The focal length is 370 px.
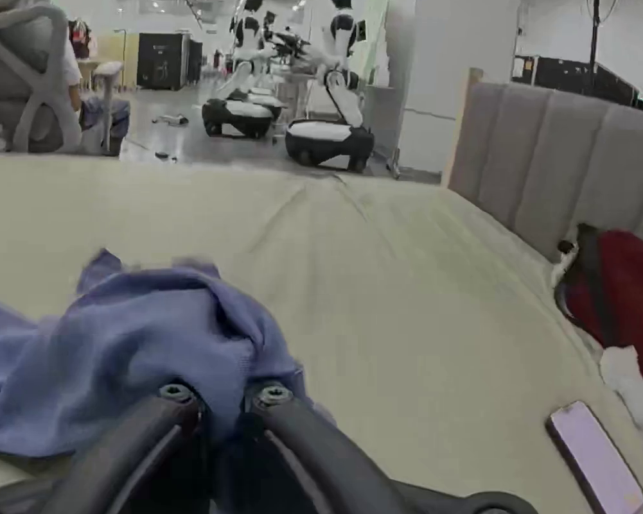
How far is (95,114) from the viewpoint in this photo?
1.082 meters

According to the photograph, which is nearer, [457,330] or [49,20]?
[457,330]

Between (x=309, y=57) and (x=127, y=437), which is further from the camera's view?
(x=309, y=57)

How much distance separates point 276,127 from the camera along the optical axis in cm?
382.4

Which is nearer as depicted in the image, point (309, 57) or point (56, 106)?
point (56, 106)

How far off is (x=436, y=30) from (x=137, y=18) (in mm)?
6256

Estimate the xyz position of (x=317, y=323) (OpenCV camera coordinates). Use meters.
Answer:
(-0.003, 0.078, 0.427)

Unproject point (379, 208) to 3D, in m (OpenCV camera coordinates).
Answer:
(0.132, -0.107, 0.819)

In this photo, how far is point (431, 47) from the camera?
8.430 feet

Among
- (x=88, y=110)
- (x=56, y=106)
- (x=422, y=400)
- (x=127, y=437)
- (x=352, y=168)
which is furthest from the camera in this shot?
(x=352, y=168)

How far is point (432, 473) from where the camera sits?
27.8cm

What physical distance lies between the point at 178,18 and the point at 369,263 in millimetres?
7642

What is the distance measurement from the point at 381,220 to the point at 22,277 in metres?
0.649

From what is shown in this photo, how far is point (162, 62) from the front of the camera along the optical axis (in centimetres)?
573.7

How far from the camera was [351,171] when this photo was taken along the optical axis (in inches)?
113.28

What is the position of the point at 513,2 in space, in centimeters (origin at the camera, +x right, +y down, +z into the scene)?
(178.6, -202.4, 237.9)

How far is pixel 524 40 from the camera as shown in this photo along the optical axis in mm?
5922

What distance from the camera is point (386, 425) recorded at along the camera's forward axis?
12.51 inches

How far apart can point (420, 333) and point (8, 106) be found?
3.946 feet

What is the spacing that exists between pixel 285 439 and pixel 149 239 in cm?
50.9

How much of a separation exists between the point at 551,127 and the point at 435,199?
365mm

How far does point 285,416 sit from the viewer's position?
0.082 metres

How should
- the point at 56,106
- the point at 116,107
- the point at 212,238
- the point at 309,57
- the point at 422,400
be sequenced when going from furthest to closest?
the point at 309,57, the point at 116,107, the point at 56,106, the point at 212,238, the point at 422,400
